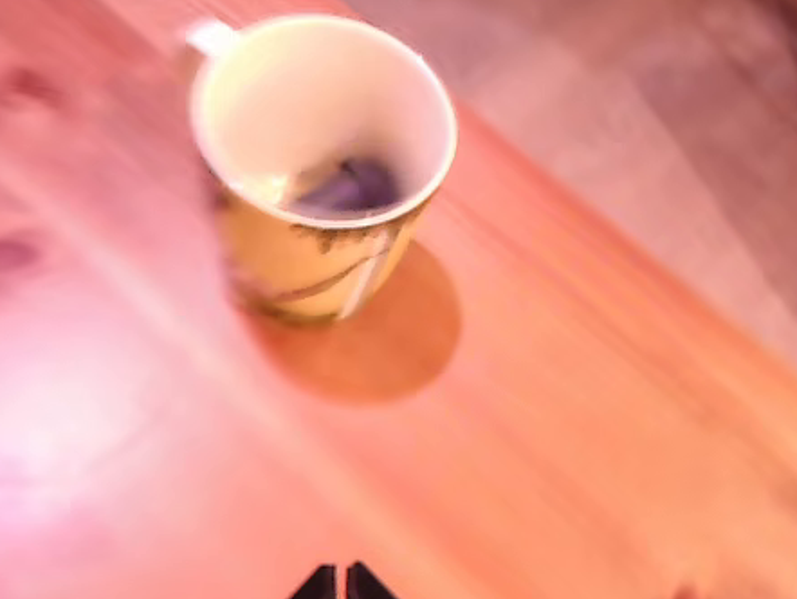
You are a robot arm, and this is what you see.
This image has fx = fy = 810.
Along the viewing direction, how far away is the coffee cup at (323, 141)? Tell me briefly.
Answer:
About 0.31 m from the camera.
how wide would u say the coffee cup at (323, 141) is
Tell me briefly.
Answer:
Somewhere near 0.08 m.
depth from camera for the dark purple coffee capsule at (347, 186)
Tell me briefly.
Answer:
The dark purple coffee capsule at (347, 186) sits about 0.33 m away.
